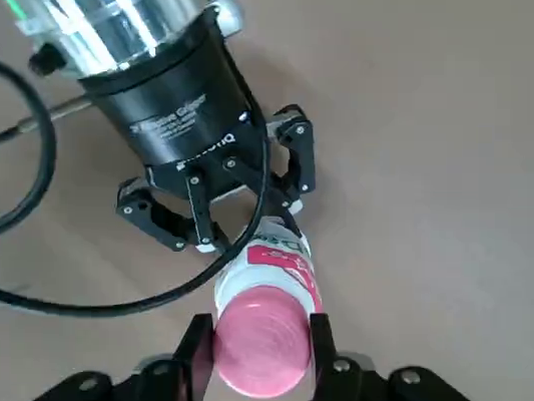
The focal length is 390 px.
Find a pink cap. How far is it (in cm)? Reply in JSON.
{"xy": [261, 341], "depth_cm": 14.0}
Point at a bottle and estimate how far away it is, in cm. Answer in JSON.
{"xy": [267, 294], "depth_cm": 14.7}
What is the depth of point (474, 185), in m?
0.34
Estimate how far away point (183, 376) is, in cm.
11.1
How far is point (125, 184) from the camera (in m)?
0.27
